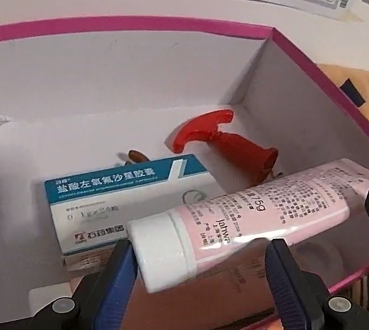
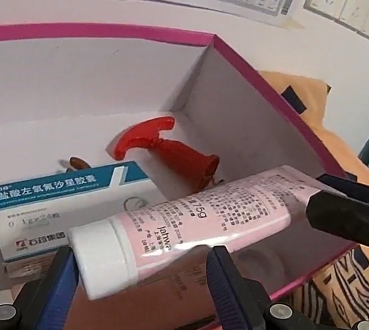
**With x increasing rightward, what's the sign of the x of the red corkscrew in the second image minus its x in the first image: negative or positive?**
negative

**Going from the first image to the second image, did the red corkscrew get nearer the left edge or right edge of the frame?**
left edge

